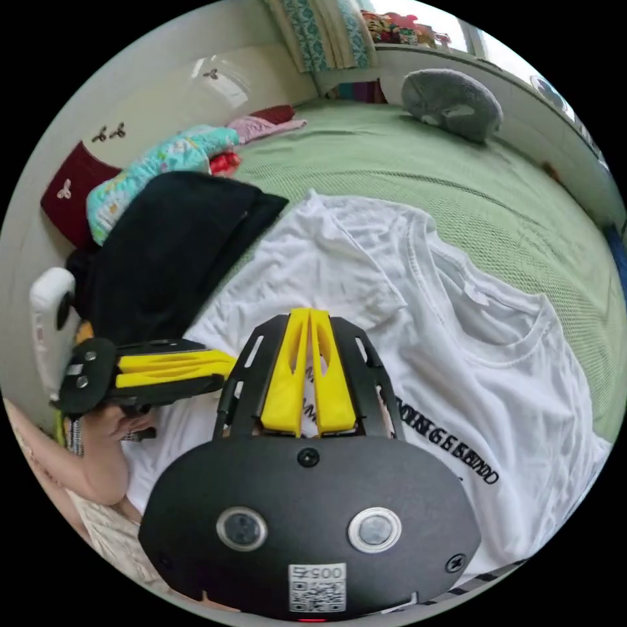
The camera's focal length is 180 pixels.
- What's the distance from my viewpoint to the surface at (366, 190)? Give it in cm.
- 25.8cm
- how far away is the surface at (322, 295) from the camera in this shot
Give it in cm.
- 19.7cm
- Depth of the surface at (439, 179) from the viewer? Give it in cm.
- 24.6cm
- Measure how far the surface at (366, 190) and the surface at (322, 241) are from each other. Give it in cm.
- 14.3cm
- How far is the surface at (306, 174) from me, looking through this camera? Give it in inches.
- 12.6in
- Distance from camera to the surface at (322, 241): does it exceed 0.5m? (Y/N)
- N
